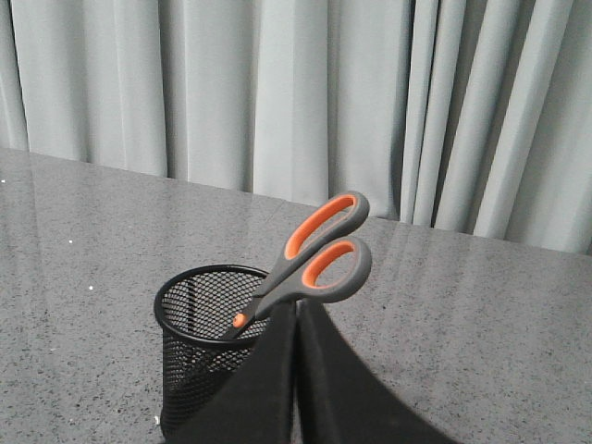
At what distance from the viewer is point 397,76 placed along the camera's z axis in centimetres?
67.5

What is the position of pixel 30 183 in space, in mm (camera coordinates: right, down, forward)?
(-407, -44, 692)

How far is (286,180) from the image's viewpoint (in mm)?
735

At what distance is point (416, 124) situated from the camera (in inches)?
26.78

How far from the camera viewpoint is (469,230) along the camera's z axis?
75.1 centimetres

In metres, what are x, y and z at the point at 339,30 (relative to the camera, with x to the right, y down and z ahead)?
(0.060, -0.271, 0.680)

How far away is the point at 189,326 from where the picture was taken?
1.055ft

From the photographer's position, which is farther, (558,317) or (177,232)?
(177,232)

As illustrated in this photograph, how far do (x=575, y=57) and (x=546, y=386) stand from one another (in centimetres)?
45.2

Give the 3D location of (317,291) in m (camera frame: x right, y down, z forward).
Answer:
(0.007, 0.032, 0.184)

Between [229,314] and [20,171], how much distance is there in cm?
58.1

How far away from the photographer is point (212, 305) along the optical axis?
33.4cm

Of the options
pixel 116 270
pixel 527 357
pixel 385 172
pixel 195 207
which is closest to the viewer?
pixel 527 357

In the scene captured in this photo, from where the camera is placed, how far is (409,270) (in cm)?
56.3

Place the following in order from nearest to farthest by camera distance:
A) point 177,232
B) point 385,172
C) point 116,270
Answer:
point 116,270 < point 177,232 < point 385,172

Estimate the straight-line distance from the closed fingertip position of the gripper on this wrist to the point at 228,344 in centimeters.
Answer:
14.8

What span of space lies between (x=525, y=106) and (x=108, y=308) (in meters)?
0.59

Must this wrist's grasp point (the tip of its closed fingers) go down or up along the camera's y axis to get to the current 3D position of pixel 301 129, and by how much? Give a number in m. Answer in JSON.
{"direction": "up", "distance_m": 0.158}

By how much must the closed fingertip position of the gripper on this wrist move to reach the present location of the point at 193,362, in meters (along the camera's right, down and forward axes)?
(-0.061, 0.054, 0.144)

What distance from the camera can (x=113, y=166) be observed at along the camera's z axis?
0.81 metres

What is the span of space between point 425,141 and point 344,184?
14.9cm

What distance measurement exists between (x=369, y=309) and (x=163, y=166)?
0.47 metres

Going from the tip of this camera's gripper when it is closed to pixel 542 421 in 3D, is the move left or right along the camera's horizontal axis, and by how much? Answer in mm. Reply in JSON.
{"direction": "right", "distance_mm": 187}

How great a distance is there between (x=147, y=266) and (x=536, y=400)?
1.303 feet

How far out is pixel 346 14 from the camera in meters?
0.67

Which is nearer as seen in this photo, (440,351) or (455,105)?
(440,351)

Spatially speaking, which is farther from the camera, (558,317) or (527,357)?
(558,317)
